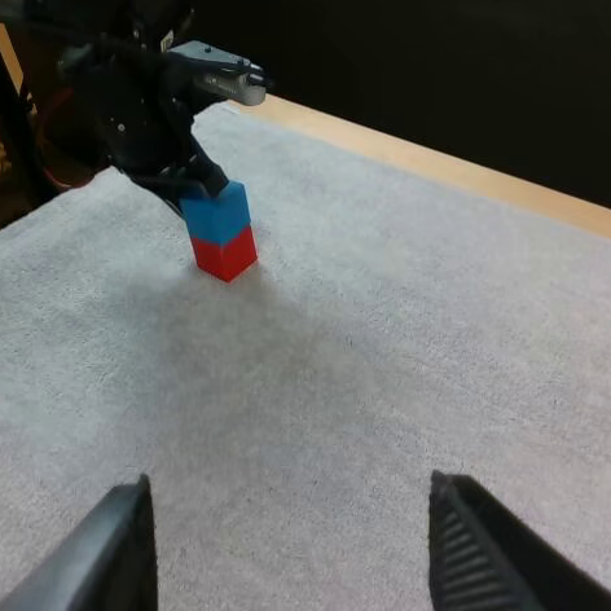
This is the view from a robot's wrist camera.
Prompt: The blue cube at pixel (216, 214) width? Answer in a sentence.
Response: To fit around the blue cube at pixel (216, 214), the fingers should spread 2 inches.

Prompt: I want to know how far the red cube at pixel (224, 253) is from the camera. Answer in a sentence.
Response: The distance between the lens and the red cube at pixel (224, 253) is 26 inches.

